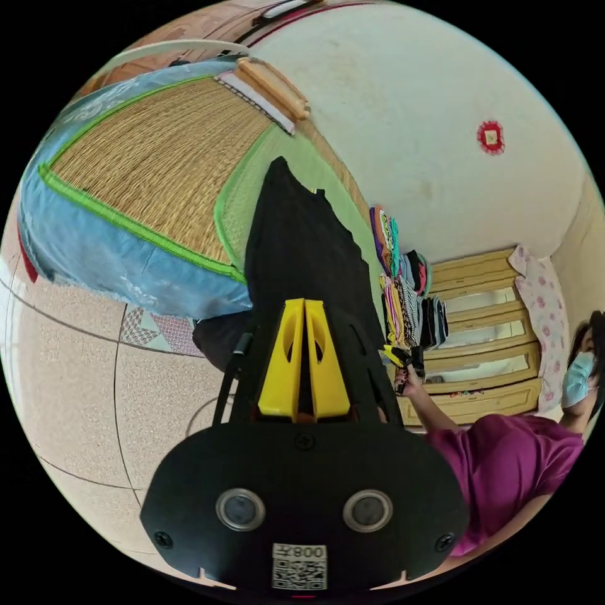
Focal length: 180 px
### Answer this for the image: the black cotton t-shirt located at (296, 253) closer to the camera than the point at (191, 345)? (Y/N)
Y

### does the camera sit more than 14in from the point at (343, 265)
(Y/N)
Y

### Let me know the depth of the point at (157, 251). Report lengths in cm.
around 25.0cm

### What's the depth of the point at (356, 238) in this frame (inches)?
around 48.0in

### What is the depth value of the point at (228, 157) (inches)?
around 15.1in

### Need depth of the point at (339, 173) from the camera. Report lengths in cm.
around 120.8cm

